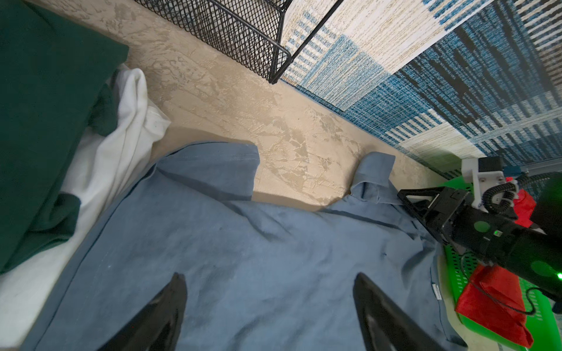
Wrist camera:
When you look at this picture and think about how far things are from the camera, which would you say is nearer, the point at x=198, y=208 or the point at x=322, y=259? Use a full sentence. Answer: Looking at the point at x=198, y=208 and the point at x=322, y=259, the camera sits closer to the point at x=198, y=208.
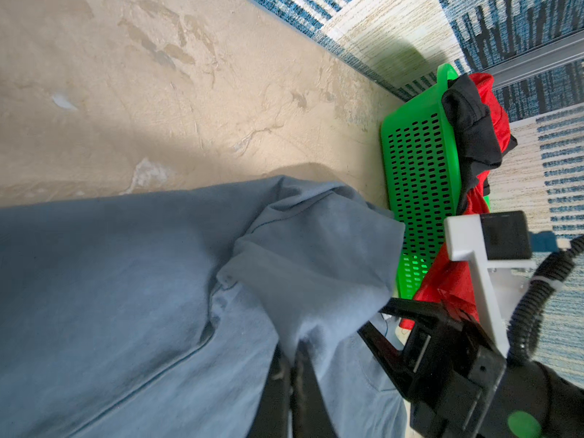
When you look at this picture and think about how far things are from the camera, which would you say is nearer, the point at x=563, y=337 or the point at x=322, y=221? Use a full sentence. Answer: Looking at the point at x=563, y=337 and the point at x=322, y=221, the camera sits closer to the point at x=322, y=221.
